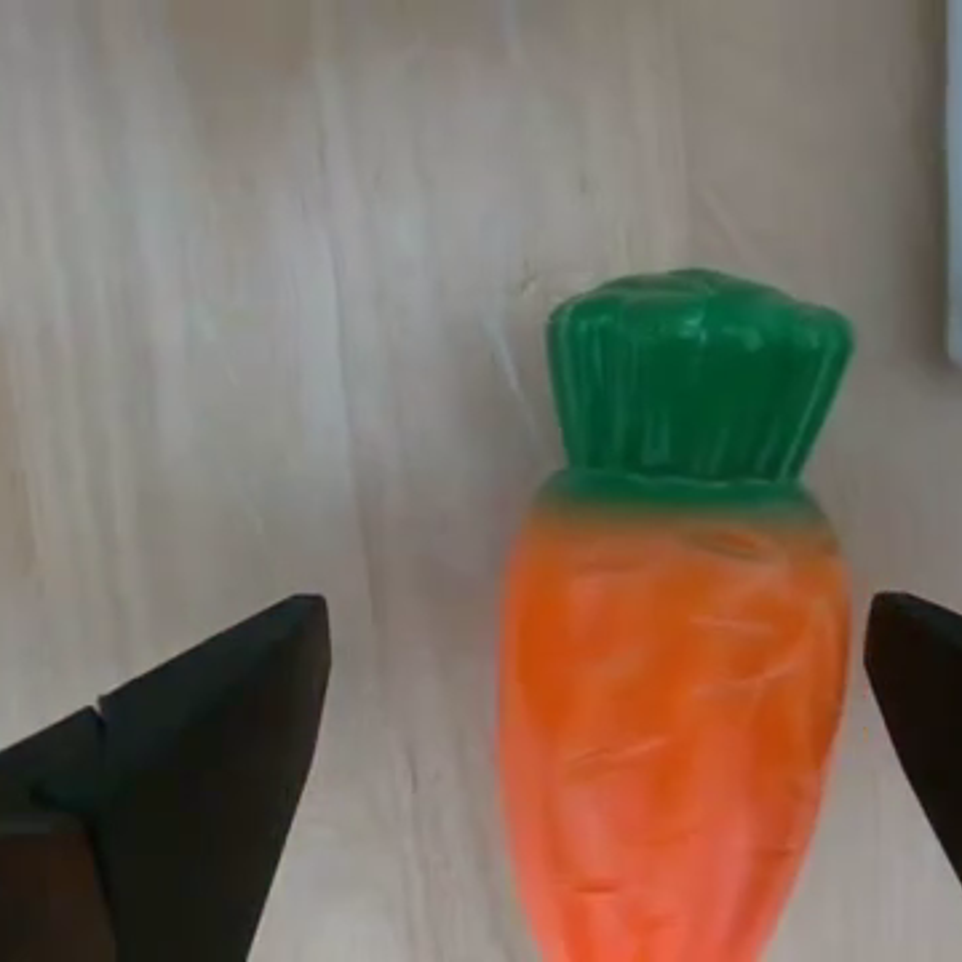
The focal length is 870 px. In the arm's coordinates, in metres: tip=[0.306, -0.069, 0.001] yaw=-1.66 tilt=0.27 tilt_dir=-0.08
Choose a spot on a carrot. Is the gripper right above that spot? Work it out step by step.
Carrot: at (677, 629)
Going straight down, the gripper lands at: (607, 640)
Gap right in the image ~ 0.004 m
Gap up in the image ~ 0.007 m
Image right, in the arm's axes = (cos(yaw), sin(yaw)) = (cos(-1.66), sin(-1.66)) = (-0.089, -0.996)
Image up, in the arm's axes = (-sin(yaw), cos(yaw)) = (0.996, -0.089)
Move = gap right * image right + gap up * image up = 0.004 * (-0.089, -0.996) + 0.007 * (0.996, -0.089) = (0.007, -0.005) m
Goal = tip + move = (0.306, -0.069) + (0.007, -0.005) = (0.313, -0.074) m
Distance to move = sqrt(0.007**2 + (-0.005)**2) = 0.009 m
Lined up (within 0.02 m)? 0.009 < 0.02, so yes
